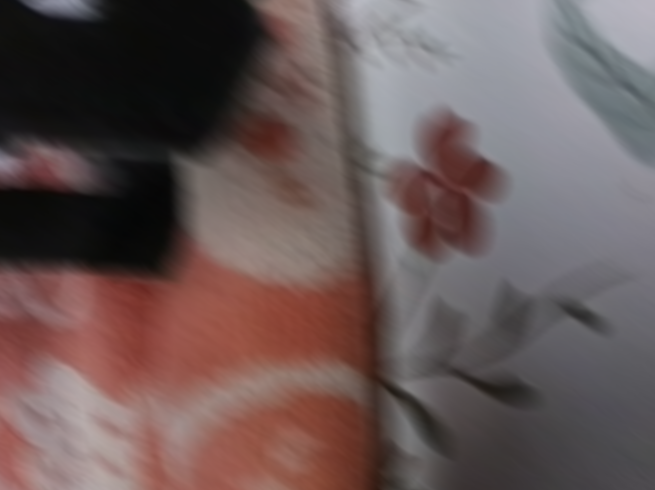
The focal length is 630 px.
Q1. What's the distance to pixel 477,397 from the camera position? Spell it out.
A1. Eight centimetres

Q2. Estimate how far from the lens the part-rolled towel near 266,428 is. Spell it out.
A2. Seven centimetres

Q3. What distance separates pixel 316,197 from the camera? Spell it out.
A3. Eight centimetres

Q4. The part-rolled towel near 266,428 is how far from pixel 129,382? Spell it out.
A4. Four centimetres

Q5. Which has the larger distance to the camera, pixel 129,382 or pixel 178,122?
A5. Pixel 129,382

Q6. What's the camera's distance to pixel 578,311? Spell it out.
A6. Seven centimetres

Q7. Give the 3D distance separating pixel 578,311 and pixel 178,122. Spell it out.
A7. Five centimetres

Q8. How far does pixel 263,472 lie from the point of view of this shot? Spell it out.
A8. Seven centimetres

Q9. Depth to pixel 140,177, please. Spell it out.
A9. Ten centimetres

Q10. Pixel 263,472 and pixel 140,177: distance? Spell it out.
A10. Five centimetres

